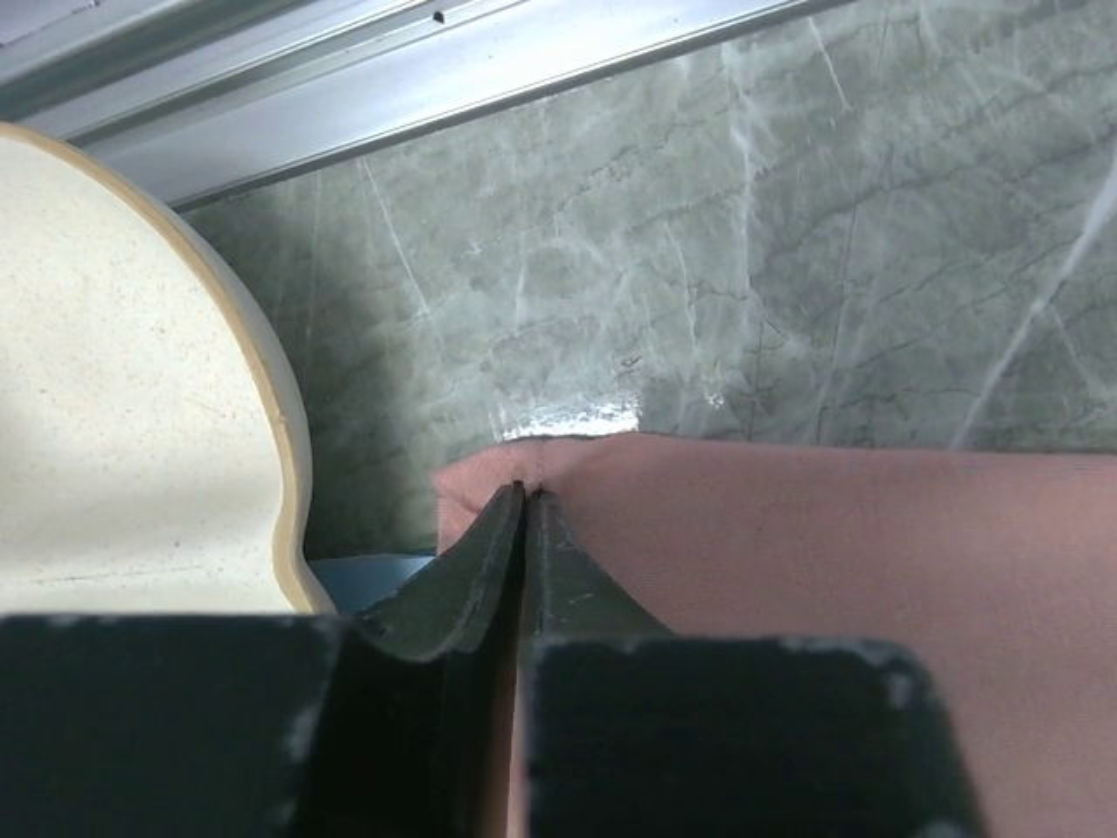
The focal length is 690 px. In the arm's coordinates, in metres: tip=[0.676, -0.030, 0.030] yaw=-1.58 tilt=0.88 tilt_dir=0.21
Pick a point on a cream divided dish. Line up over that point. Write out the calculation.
Cream divided dish: pixel (157, 440)
Where the gripper would land: (537, 500)
Gap right in the image ≈ -0.096 m
Gap up in the image ≈ 0.012 m
Image right, in the arm's axes = (cos(yaw), sin(yaw)) = (cos(-1.58), sin(-1.58)) = (-0.009, -1.000)
Image up, in the arm's axes = (-sin(yaw), cos(yaw)) = (1.000, -0.009)
Move = gap right × image right + gap up × image up = -0.096 × (-0.009, -1.000) + 0.012 × (1.000, -0.009) = (0.013, 0.096) m
Goal = tip + move = (0.676, -0.030) + (0.013, 0.096) = (0.689, 0.066) m
Length of the move = √(0.013² + 0.096²) = 0.097 m
Lined up before moving (within 0.02 m)? 0.097 ≥ 0.02, so no
